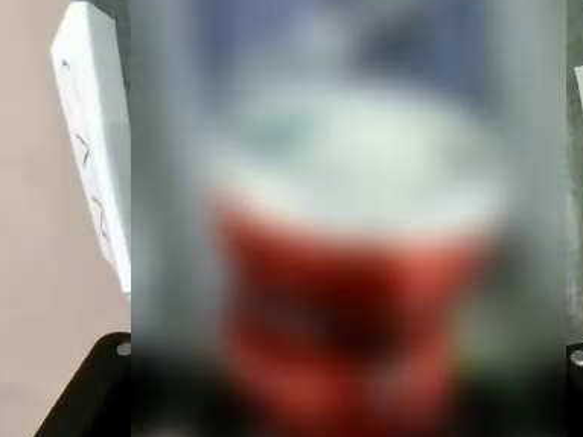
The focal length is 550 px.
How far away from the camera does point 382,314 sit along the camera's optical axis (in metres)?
0.100

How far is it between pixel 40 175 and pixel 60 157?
0.066ft

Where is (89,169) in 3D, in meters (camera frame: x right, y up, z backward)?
(-0.101, 0.023, -0.263)

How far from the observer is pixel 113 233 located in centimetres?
23.4

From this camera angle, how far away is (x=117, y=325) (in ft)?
1.150

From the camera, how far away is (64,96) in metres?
0.279

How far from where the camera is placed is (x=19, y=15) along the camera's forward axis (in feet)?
1.050

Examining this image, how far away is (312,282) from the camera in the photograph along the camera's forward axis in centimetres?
10.1

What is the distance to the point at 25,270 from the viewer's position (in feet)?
1.153

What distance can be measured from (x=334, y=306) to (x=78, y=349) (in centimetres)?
31.0

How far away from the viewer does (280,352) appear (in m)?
0.102

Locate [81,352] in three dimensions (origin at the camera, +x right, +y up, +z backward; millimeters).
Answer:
(-145, -94, -358)

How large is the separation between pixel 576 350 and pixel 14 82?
0.351 metres

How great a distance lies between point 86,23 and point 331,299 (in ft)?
0.582

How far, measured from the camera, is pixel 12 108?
0.332 meters

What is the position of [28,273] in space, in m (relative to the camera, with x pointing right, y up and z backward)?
(-0.181, -0.040, -0.352)
